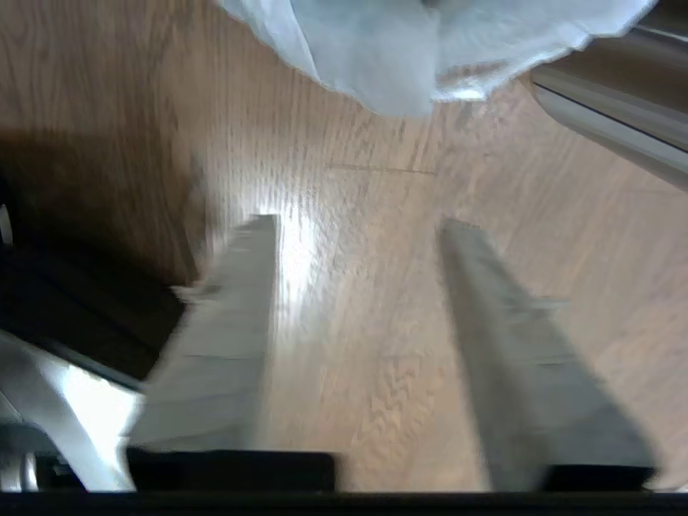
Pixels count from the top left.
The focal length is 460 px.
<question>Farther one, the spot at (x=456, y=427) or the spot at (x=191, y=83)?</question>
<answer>spot at (x=456, y=427)</answer>
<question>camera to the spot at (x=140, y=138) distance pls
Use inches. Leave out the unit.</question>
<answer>18.0</answer>
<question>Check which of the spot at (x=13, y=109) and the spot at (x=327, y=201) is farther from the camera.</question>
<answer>spot at (x=327, y=201)</answer>
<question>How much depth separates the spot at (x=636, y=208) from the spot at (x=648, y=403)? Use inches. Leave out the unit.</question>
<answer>10.8</answer>
